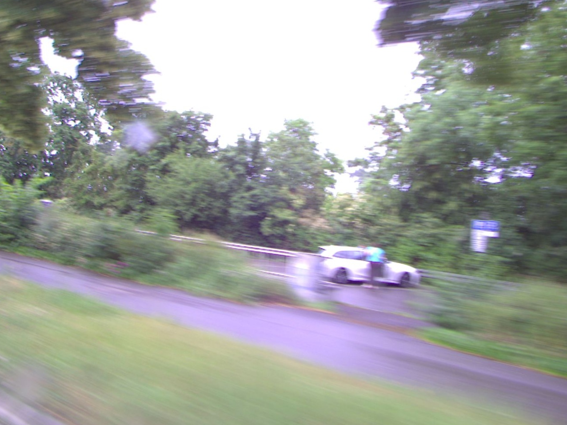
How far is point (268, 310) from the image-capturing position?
7.94m

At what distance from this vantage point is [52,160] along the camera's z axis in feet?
145

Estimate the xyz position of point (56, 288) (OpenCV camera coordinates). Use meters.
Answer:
(-3.65, 1.18, 6.93)

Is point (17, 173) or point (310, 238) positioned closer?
point (310, 238)

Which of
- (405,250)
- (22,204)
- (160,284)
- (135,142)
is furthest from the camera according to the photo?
(135,142)

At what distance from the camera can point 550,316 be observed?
6.50 metres

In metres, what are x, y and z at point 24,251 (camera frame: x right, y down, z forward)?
(-7.28, 1.06, 12.18)

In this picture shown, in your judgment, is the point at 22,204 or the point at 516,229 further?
the point at 516,229

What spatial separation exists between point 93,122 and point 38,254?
35.0m

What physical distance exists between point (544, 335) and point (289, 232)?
18.5m

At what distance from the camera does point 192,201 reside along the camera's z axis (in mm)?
26381

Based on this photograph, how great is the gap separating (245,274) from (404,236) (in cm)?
1458

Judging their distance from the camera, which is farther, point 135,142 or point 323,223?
point 135,142

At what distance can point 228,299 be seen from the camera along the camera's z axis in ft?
28.1

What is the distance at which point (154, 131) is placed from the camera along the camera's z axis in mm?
30653

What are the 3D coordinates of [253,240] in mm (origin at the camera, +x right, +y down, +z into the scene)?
(-1774, 1580, 26027)

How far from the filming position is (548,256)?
18.3 meters

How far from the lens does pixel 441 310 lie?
7300 millimetres

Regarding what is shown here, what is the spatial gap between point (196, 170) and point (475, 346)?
22.8m

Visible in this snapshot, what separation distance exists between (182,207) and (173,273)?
17.5 meters

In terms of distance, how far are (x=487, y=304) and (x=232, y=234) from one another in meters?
20.9

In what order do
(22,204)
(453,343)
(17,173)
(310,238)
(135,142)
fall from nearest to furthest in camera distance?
(453,343) → (22,204) → (310,238) → (135,142) → (17,173)

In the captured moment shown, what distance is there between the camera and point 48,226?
12.8m
